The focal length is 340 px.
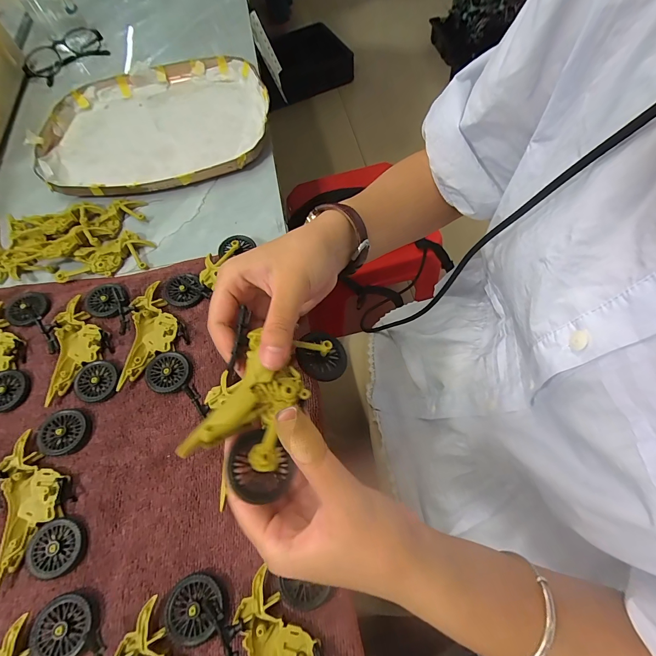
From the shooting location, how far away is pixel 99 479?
0.868 ft

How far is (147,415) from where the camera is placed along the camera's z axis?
287 millimetres

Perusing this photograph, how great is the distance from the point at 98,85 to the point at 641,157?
2.042ft

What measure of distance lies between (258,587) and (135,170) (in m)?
0.465

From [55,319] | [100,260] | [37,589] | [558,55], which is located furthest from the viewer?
[100,260]

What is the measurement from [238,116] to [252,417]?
1.439ft

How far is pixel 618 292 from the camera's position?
176 mm

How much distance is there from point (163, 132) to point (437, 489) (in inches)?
22.04

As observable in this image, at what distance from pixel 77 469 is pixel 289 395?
0.670 feet

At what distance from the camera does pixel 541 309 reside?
0.215 meters

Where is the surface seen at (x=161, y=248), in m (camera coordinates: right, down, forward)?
(-0.186, -0.089, 0.375)

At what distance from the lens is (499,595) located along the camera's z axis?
0.181 metres

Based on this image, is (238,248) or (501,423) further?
(238,248)

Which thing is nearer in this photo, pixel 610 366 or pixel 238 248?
pixel 610 366

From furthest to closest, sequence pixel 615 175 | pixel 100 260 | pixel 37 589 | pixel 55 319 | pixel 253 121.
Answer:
pixel 253 121
pixel 100 260
pixel 55 319
pixel 37 589
pixel 615 175

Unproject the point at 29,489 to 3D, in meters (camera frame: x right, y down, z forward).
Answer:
(-0.229, 0.124, 0.258)

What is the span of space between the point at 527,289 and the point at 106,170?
0.495 metres

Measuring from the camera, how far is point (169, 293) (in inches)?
12.83

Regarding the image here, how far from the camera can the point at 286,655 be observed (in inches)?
8.21

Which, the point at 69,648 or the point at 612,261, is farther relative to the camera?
the point at 69,648

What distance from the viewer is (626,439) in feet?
0.543

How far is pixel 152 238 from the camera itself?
1.246ft

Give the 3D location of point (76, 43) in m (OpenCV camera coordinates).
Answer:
(-0.401, -0.453, 0.534)
